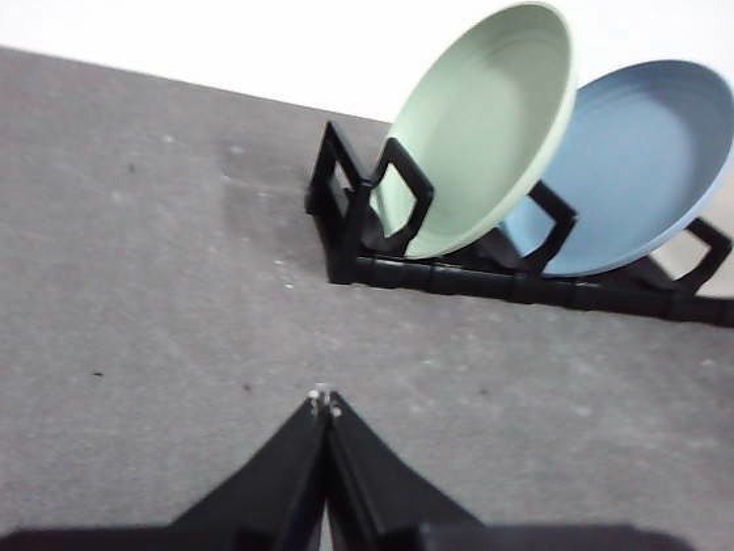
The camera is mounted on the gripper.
Which way should the green plate near (x=481, y=126) slide to reach the nearer side edge of the photo, right or left?
A) right
B) left
Answer: A
Splitting the image down the middle and listing items per half, on which half's list, right or left, does the green plate near (x=481, y=126) not appear?
A) right
B) left
Answer: B
To hide the blue plate near (x=629, y=160), which half of the photo should you cover, the right or left?
A) left
B) right
Answer: B
